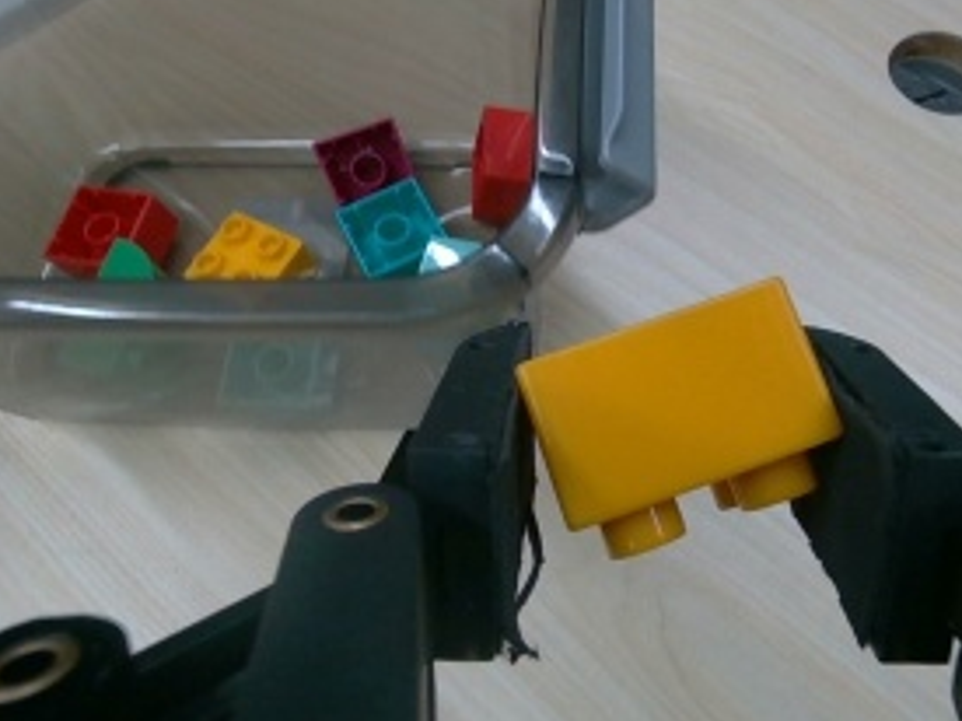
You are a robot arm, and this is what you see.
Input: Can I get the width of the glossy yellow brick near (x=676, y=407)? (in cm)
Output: Looks like 1.9 cm.
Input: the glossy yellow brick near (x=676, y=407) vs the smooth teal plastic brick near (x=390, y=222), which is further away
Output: The smooth teal plastic brick, I'd say.
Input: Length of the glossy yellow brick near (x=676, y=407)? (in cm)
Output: It's 3.2 cm long.
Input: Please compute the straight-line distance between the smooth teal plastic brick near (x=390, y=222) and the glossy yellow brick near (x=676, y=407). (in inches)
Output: Somewhere around 8.8 in.
